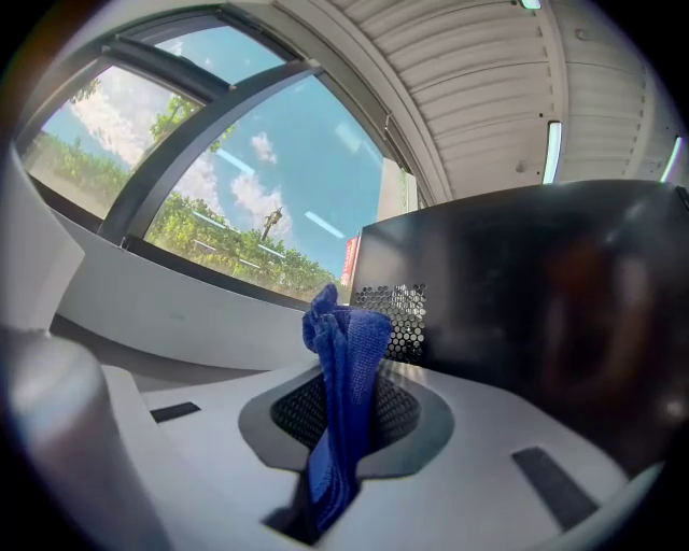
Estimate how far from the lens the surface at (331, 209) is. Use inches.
about 35.1 inches
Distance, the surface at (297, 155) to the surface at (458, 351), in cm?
about 97.8 centimetres
